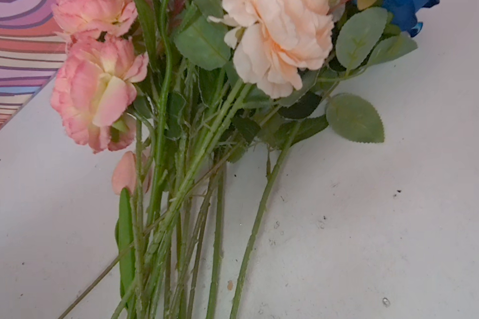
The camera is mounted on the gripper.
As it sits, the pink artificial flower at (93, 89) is 14.0 centimetres tall.
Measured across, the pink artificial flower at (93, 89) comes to 5.1 centimetres.
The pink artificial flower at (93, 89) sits 21.3 centimetres from the camera.
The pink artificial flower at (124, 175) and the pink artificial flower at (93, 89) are 12.0 centimetres apart.
